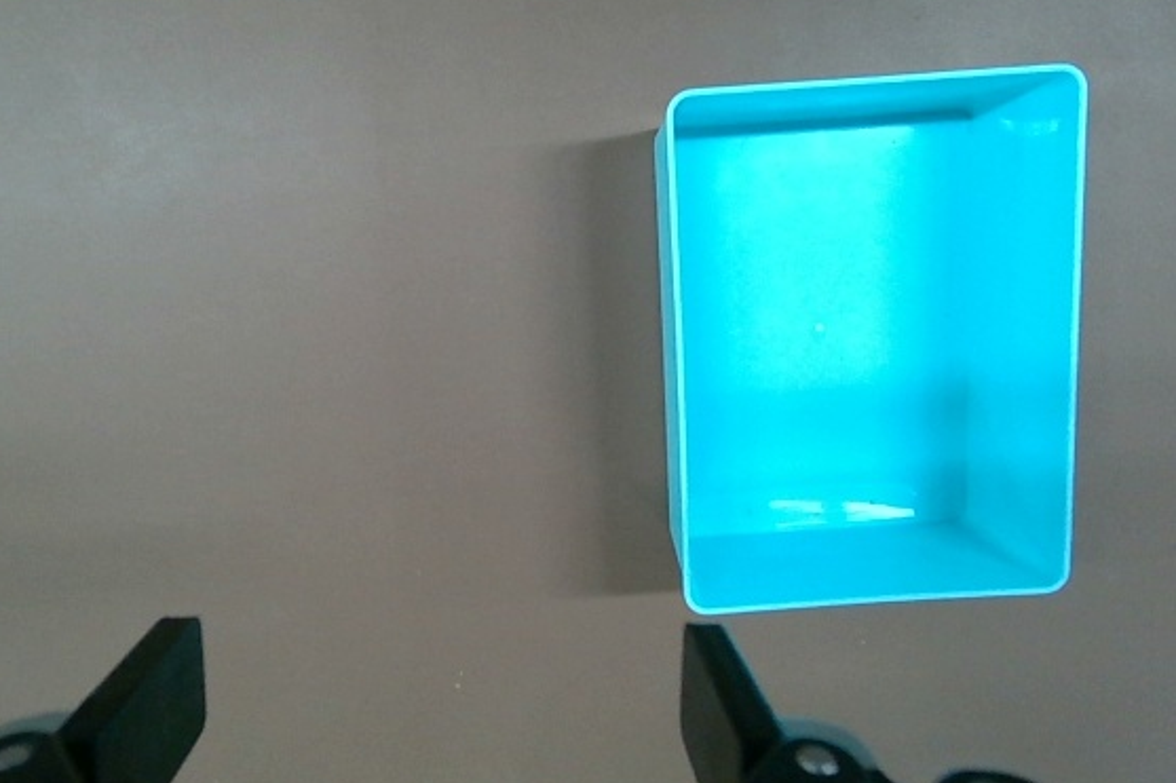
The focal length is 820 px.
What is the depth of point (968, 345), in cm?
58.7
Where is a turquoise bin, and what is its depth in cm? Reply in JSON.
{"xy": [873, 89], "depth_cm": 48.8}
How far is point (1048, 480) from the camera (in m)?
0.515
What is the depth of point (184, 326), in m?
0.592
